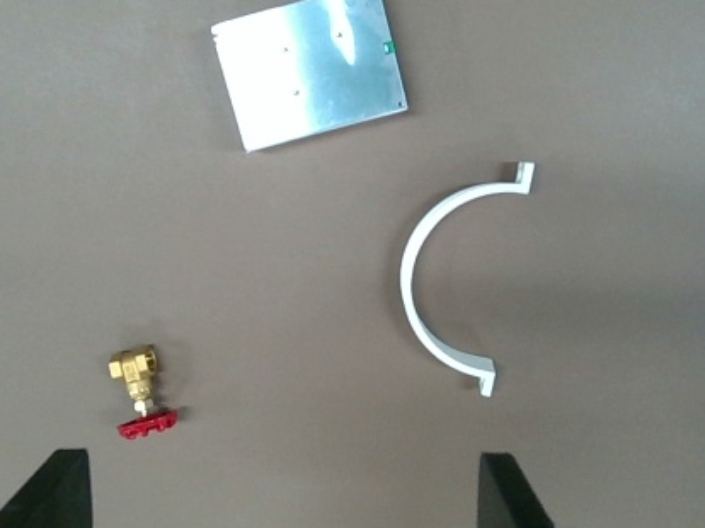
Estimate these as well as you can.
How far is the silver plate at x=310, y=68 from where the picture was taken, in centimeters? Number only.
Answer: 50.4
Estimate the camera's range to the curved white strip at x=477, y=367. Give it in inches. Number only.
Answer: 21.9
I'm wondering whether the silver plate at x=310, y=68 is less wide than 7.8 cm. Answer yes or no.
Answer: No.
